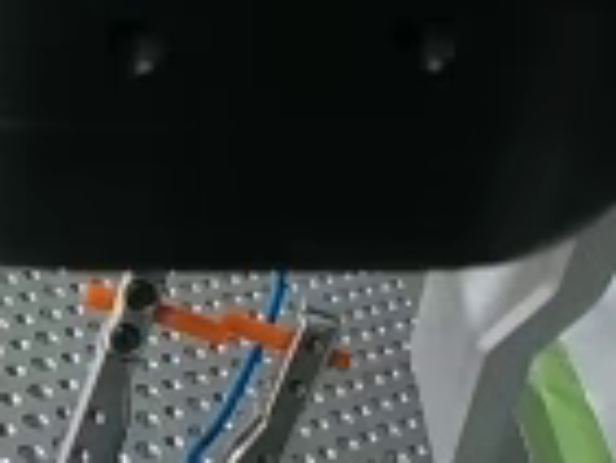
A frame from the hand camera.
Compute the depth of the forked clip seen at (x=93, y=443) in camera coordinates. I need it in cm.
18.6 cm
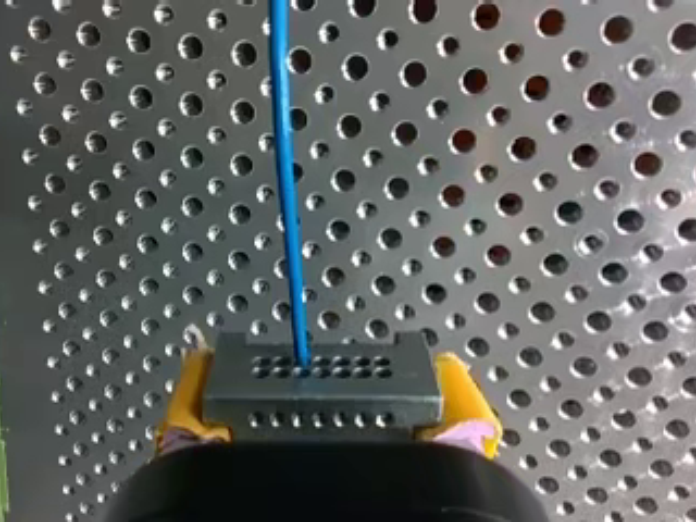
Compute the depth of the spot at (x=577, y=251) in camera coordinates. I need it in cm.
24.1 cm
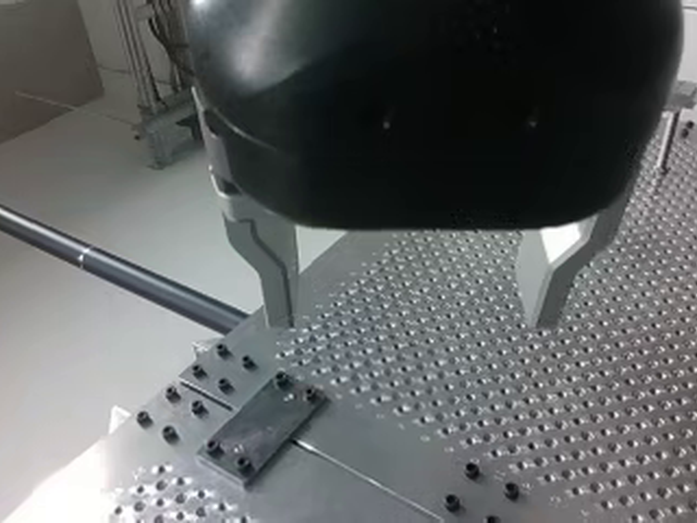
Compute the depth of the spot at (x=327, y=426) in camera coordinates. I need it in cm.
50.7 cm
